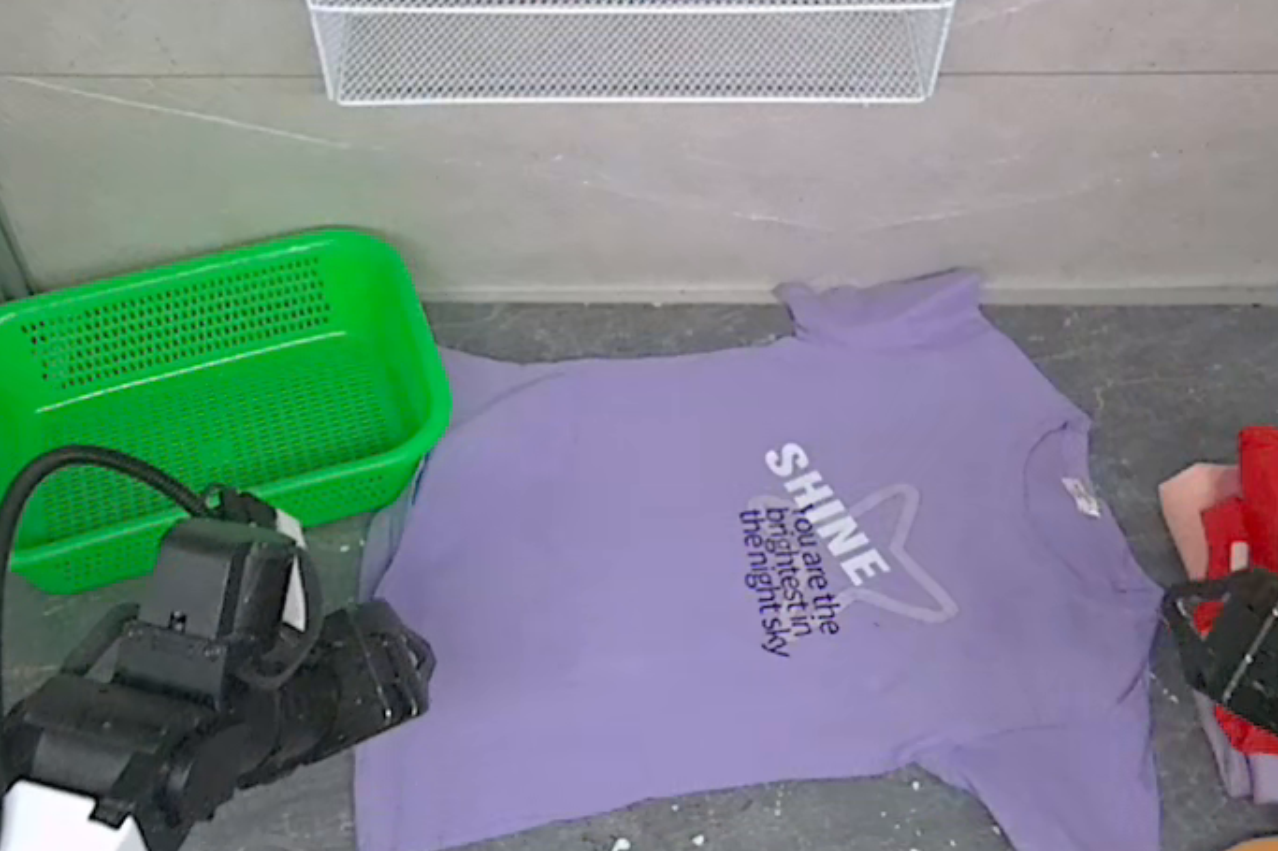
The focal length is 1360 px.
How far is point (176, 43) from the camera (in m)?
1.059
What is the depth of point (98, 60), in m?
1.076
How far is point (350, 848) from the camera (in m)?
0.904
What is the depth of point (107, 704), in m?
0.556
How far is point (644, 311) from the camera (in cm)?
122.8
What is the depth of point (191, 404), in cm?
114.8
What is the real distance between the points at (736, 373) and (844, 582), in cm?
23.7
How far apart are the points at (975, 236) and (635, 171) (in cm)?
30.9
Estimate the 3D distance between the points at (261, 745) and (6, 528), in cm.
15.3
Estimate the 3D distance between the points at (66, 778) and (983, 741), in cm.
62.9
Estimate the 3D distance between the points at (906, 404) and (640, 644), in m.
0.336
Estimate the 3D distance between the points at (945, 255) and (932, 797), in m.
0.503
